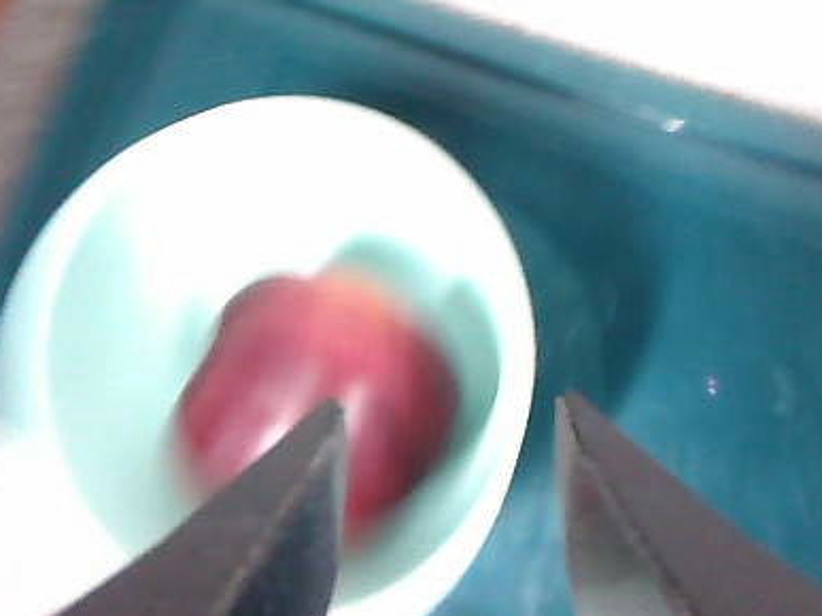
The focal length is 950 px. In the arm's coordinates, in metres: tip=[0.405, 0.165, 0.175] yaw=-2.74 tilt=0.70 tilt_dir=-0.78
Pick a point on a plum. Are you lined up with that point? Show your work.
Plum: pixel (298, 343)
Where the gripper would land if it went straight down: (602, 448)
Offset right in the picture: about -0.061 m
Offset up in the picture: about 0.022 m
Picture right, in the arm's axes = (cos(yaw), sin(yaw)) = (cos(-2.74), sin(-2.74)) = (-0.920, -0.391)
Picture up, in the arm's axes = (-sin(yaw), cos(yaw)) = (0.391, -0.920)
Move = offset right * picture right + offset up * picture up = -0.061 * (-0.920, -0.391) + 0.022 * (0.391, -0.920) = (0.065, 0.004) m
Target = tip + move = (0.405, 0.165) + (0.065, 0.004) = (0.470, 0.169) m
Length of the move = sqrt(0.065^2 + 0.004^2) = 0.065 m
Lined up (within 0.02 m)? 0.065 >= 0.02, so no
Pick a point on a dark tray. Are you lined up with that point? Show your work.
Dark tray: pixel (784, 298)
Where the gripper would land if it went straight down: (602, 448)
Offset right in the picture: about 0.047 m
Offset up in the picture: about 0.037 m
Picture right, in the arm's axes = (cos(yaw), sin(yaw)) = (cos(-2.74), sin(-2.74)) = (-0.920, -0.391)
Picture up, in the arm's axes = (-sin(yaw), cos(yaw)) = (0.391, -0.920)
Move = offset right * picture right + offset up * picture up = 0.047 * (-0.920, -0.391) + 0.037 * (0.391, -0.920) = (-0.029, -0.052) m
Target = tip + move = (0.405, 0.165) + (-0.029, -0.052) = (0.376, 0.113) m
Length of the move = sqrt((-0.029)^2 + (-0.052)^2) = 0.060 m
Lined up (within 0.02 m)? 0.060 >= 0.02, so no
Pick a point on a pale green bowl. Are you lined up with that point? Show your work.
Pale green bowl: pixel (255, 187)
Where the gripper would land if it went straight down: (602, 448)
Offset right in the picture: about -0.084 m
Offset up in the picture: about 0.065 m
Picture right, in the arm's axes = (cos(yaw), sin(yaw)) = (cos(-2.74), sin(-2.74)) = (-0.920, -0.391)
Picture up, in the arm's axes = (-sin(yaw), cos(yaw)) = (0.391, -0.920)
Move = offset right * picture right + offset up * picture up = -0.084 * (-0.920, -0.391) + 0.065 * (0.391, -0.920) = (0.103, -0.027) m
Target = tip + move = (0.405, 0.165) + (0.103, -0.027) = (0.508, 0.138) m
Length of the move = sqrt(0.103^2 + (-0.027)^2) = 0.106 m
Lined up (within 0.02 m)? 0.106 >= 0.02, so no
